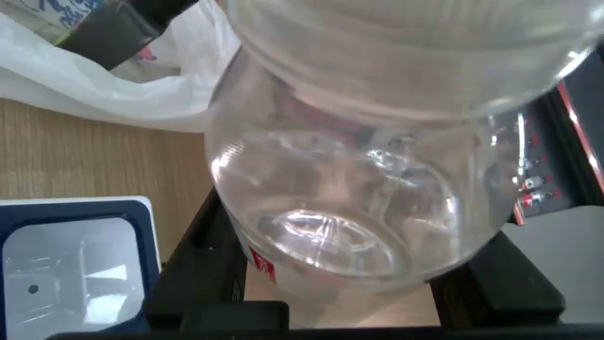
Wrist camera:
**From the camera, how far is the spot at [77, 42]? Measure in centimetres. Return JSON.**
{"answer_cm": 23.9}

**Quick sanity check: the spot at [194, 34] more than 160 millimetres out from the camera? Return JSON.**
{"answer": true}

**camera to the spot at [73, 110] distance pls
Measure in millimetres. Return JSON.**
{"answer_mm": 225}

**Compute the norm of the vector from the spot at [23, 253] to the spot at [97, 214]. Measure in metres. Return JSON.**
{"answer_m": 0.042}

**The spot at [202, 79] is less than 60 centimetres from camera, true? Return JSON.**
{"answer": true}

